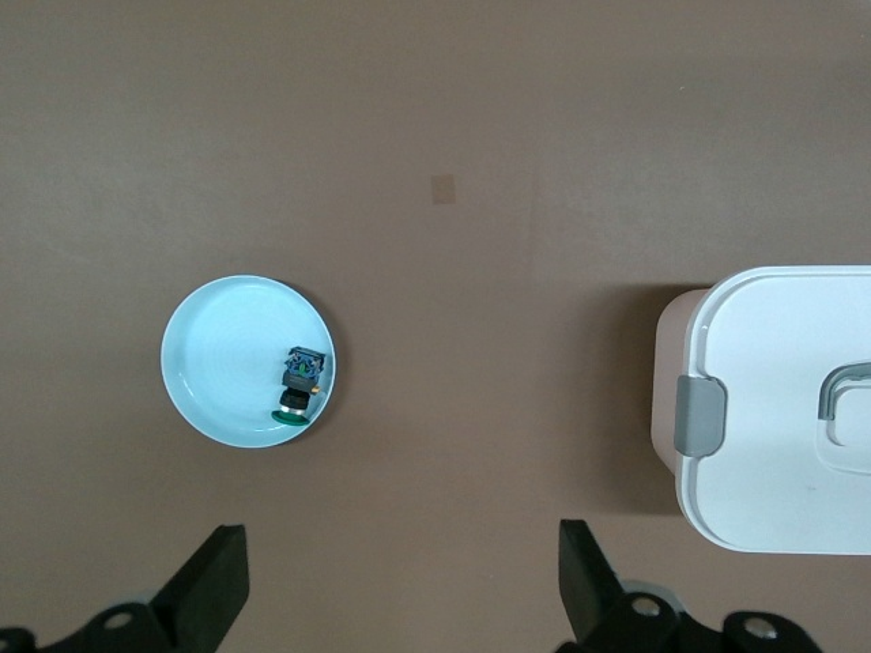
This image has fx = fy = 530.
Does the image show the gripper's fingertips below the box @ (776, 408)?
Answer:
Yes.
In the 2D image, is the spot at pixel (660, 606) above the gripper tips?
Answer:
No.
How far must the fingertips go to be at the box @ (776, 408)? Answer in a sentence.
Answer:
Distance is 379 mm.
